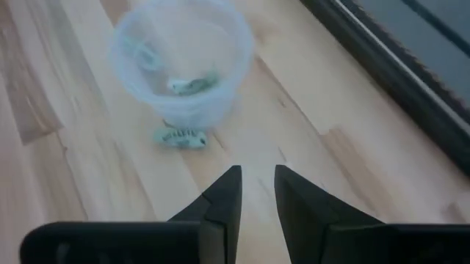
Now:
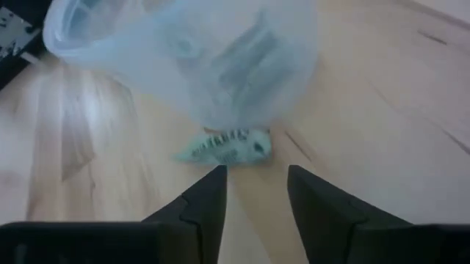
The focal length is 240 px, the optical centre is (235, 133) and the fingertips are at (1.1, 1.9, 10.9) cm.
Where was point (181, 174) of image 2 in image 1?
[149, 150]
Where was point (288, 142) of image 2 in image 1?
[214, 140]
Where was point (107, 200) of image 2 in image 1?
[84, 161]
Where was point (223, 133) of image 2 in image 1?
[183, 130]
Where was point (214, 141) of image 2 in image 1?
[177, 134]
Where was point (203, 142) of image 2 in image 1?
[170, 133]
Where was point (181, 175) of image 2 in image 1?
[149, 151]
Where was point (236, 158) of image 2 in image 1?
[189, 145]
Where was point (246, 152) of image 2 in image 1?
[195, 142]
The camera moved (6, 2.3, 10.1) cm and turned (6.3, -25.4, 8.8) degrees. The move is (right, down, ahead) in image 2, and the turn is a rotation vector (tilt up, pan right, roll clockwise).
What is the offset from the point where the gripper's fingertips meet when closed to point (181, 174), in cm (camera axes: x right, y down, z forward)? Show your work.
Match in image 1: (149, 150)
Lens distortion: small
Corrected for the turn = (149, 150) rotated by (-6.3, 25.4, -8.8) degrees = (264, 180)
Disparity in x = 264 - 181 = 83 px
Pixels from centre = 264 - 235 = 29 px
Depth = (focal length × move right - pixels from centre × move ahead) / disparity = (240 × 6 - 29 × 10.1) / 83 = (1440 - 292.9) / 83 = 1147.1 / 83 = 13.8 cm
Right of the camera = (x - centre x) × depth / focal length = (181 - 235) × 13.8 / 240 = -3.1 cm
Down from the camera = (y - centre y) × depth / focal length = (174 - 133) × 13.8 / 240 = 2.4 cm
Offset = (right, down, depth) - fingertips = (-3.1, 2.4, 13.8) - (1.1, 1.9, 10.9) = (-4.2, 0.5, 2.9) cm
Is that point where the fingertips would close? no
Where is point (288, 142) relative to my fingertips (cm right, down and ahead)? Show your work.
Match in image 1: (214, 140)
Lens distortion: small
Corrected for the turn = (214, 140) rotated by (-6.3, 25.4, -8.8) degrees = (328, 163)
Disparity in x = 328 - 288 = 40 px
Pixels from centre = 328 - 235 = 93 px
Depth = (focal length × move right - pixels from centre × move ahead) / disparity = (240 × 6 - 93 × 10.1) / 40 = (1440 - 939.3) / 40 = 500.7 / 40 = 12.5 cm
Right of the camera = (x - centre x) × depth / focal length = (288 - 235) × 12.5 / 240 = 2.8 cm
Down from the camera = (y - centre y) × depth / focal length = (142 - 133) × 12.5 / 240 = 0.5 cm
Offset = (right, down, depth) - fingertips = (2.8, 0.5, 12.5) - (1.1, 1.9, 10.9) = (1.7, -1.4, 1.6) cm
Is that point where the fingertips would close? no
